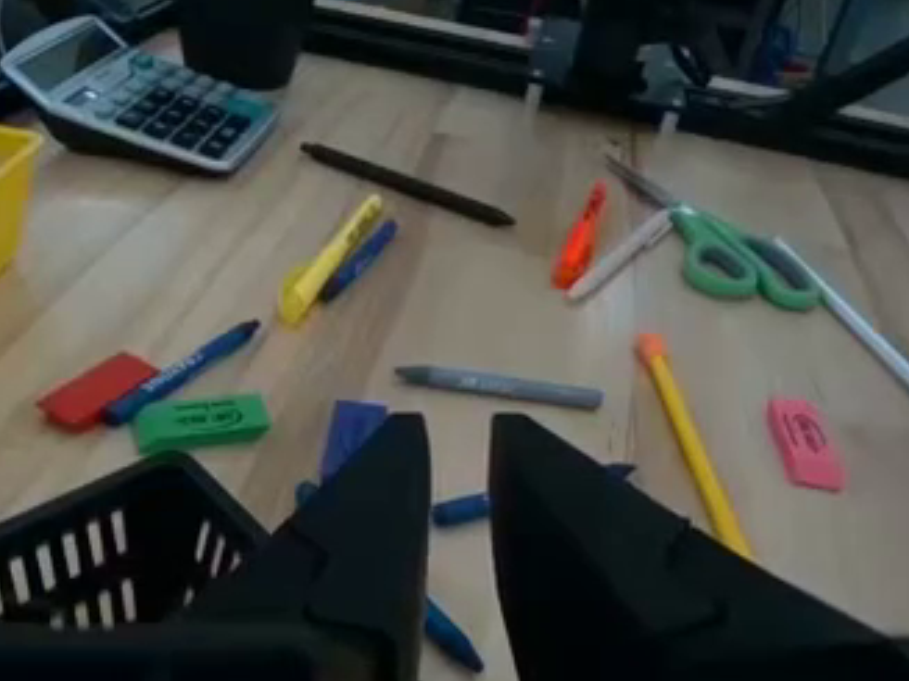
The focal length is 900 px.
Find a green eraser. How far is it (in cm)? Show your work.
Position in the image: (220, 421)
Opposite edges: (134, 429), (267, 417)
Size in pixels = sqrt((267 - 134)^2 + (429 - 417)^2) = 134 px
Real size: about 4.8 cm
Depth = focal length * real size / size in pixels = 900 * 4.8 / 134 = 32.2 cm
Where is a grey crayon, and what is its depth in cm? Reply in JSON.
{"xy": [473, 382], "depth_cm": 38.0}
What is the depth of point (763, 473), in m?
0.36
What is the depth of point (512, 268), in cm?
48.0
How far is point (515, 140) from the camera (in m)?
0.64
